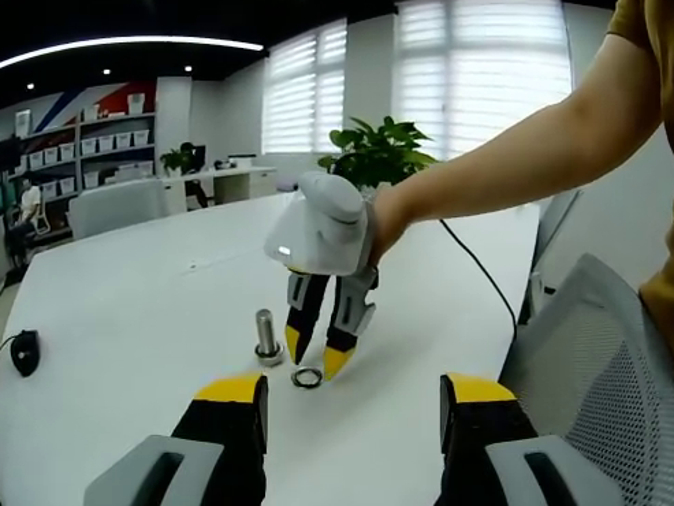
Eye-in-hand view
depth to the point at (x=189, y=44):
335cm.
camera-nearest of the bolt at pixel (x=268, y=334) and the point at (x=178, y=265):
The bolt at pixel (x=268, y=334).
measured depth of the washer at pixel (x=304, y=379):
30cm.
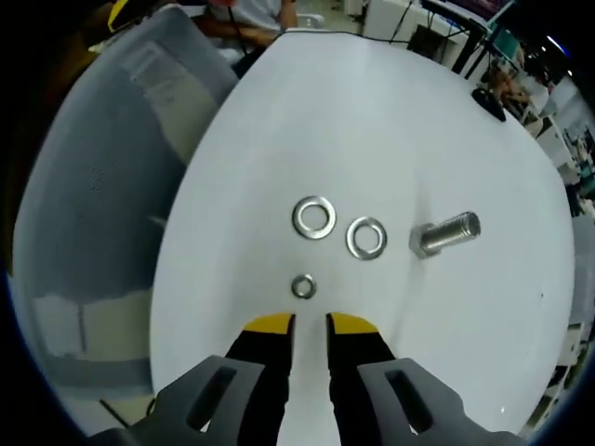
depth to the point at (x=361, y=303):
14cm.
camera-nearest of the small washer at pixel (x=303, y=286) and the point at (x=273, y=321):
The point at (x=273, y=321).
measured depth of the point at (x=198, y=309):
14cm.
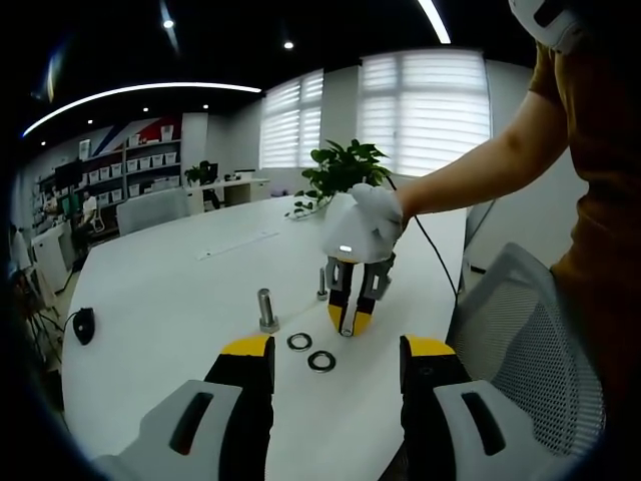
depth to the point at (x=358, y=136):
248cm.
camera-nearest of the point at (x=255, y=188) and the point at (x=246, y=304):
The point at (x=246, y=304).
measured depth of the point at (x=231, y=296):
37cm.
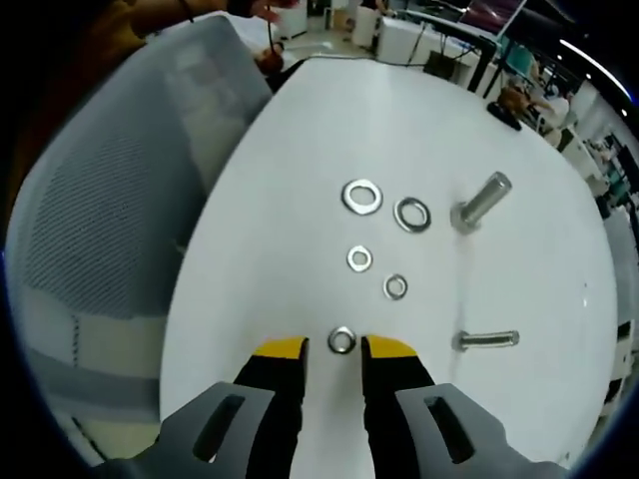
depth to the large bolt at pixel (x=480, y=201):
14cm.
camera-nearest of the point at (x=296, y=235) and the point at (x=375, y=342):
The point at (x=375, y=342).
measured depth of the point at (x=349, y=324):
14cm.
